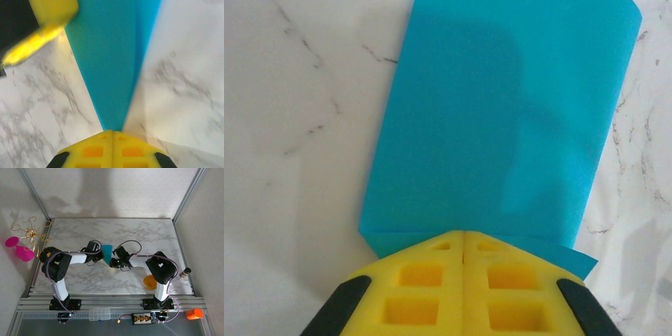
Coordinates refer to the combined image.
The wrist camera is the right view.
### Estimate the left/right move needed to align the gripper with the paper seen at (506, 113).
I'd say 0.5 in right.

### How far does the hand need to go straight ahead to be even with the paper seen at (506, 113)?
About 0.9 in, forward only.

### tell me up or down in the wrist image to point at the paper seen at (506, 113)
Up from the camera's view.

